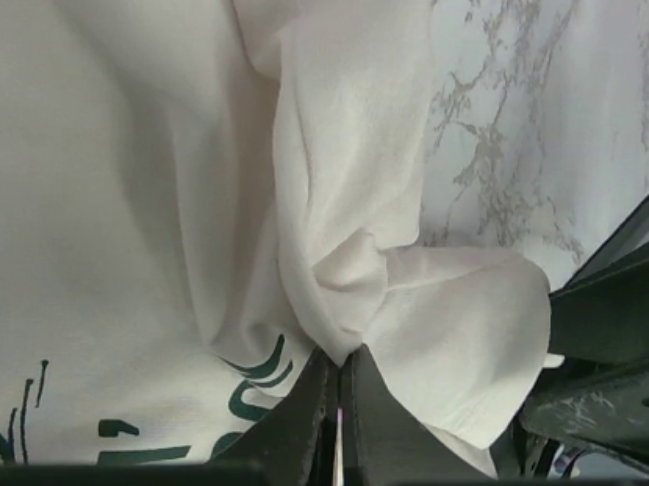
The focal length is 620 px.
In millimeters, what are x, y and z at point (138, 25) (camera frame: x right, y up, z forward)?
(-36, 42, 122)

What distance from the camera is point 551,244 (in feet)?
1.014

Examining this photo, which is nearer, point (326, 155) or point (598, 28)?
point (326, 155)

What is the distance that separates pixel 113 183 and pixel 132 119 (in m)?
0.013

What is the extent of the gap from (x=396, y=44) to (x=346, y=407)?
84 millimetres

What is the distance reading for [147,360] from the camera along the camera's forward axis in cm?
14.4

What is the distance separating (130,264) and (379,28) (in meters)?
0.076

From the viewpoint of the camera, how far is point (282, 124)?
0.436 ft

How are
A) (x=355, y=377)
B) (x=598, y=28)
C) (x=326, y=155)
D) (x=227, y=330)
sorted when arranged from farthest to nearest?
1. (x=598, y=28)
2. (x=227, y=330)
3. (x=326, y=155)
4. (x=355, y=377)

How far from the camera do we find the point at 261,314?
0.485 feet

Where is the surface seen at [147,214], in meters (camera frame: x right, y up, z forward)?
(-0.038, 0.006, 0.135)

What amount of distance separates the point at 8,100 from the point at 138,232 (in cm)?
3.7

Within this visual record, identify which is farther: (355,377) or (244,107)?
(244,107)

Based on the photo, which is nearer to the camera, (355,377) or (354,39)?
(355,377)

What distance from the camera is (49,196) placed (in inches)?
4.64

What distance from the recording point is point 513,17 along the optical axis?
222mm

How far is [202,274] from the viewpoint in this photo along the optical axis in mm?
148

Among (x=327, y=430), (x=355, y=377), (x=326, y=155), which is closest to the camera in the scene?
(x=327, y=430)

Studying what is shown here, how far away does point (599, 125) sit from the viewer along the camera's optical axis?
0.312 metres

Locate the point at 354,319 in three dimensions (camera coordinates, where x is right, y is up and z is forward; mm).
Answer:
(7, -18, 144)

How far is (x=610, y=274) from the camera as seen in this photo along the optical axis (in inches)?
8.49

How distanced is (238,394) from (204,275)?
4.1 cm

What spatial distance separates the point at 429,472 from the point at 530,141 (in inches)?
8.44
